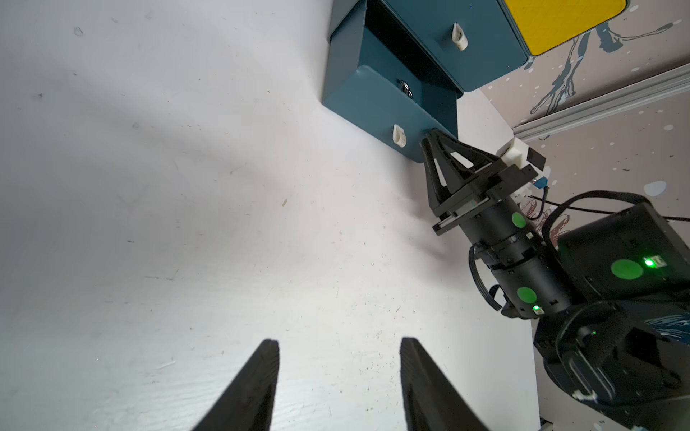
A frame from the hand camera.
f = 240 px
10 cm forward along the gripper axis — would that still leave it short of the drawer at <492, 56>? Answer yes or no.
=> Yes.
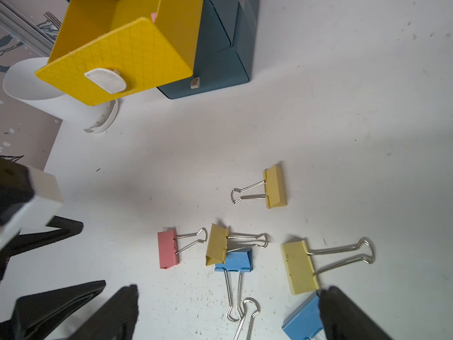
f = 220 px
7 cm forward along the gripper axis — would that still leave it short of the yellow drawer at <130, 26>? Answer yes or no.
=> Yes.
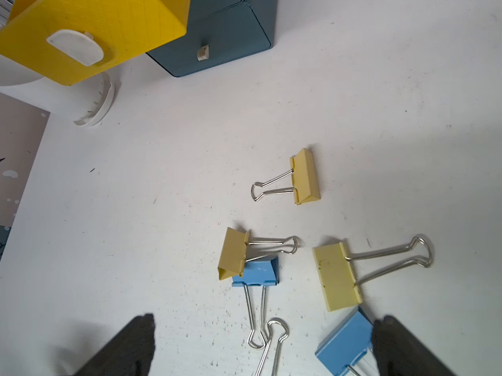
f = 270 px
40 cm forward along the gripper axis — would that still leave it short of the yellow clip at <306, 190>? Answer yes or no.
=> No.
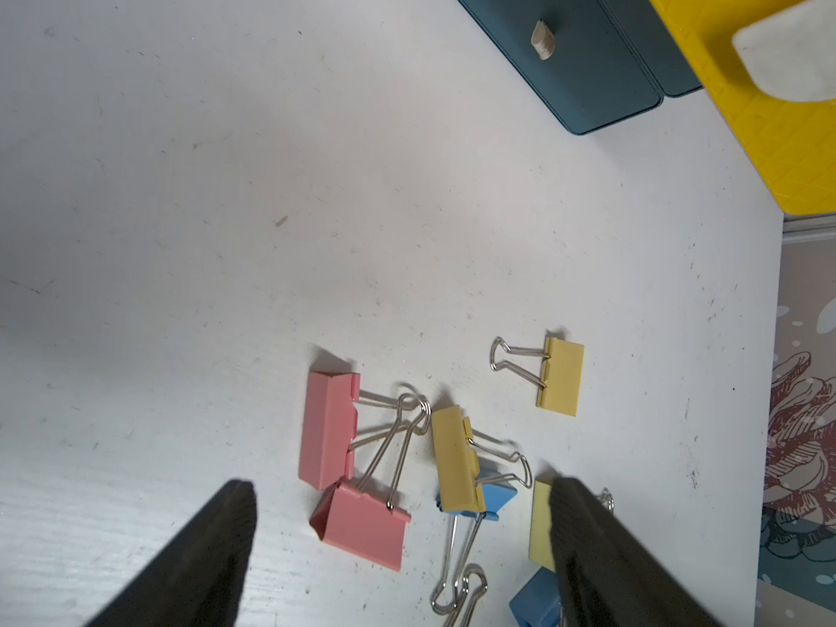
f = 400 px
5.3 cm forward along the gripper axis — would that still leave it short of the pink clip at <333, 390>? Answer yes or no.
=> Yes.
